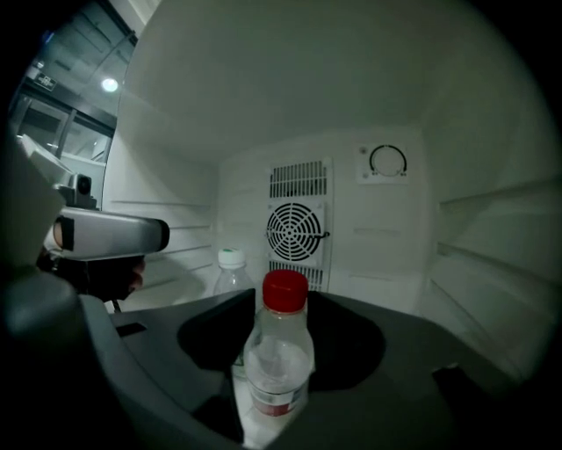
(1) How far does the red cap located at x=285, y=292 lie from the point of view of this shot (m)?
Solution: Approximately 0.074 m.
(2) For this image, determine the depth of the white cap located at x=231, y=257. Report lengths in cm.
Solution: Approximately 13.7 cm.
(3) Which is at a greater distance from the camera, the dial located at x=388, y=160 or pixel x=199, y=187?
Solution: Pixel x=199, y=187.
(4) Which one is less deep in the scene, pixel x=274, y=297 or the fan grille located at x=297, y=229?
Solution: Pixel x=274, y=297.
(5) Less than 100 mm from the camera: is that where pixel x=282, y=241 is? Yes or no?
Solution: No.
